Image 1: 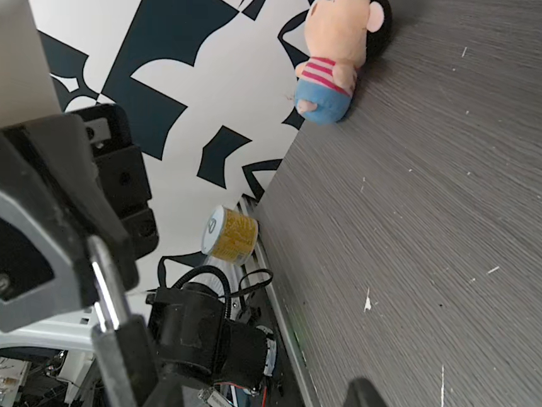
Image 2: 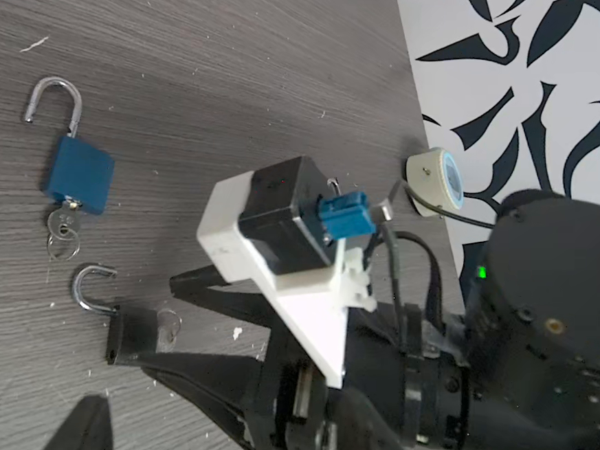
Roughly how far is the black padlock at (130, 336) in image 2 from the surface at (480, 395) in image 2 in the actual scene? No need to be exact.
18 cm or so.
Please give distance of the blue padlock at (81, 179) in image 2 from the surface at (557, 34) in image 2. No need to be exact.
About 78 cm.
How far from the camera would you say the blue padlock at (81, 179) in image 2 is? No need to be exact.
The blue padlock at (81, 179) in image 2 sits about 26 cm away.
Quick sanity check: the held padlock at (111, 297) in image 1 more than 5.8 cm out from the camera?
Yes
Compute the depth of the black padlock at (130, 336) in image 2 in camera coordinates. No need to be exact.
The depth is 27 cm.
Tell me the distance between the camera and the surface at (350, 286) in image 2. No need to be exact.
Estimated at 20 cm.
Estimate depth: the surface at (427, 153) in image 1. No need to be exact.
Estimated at 41 cm.
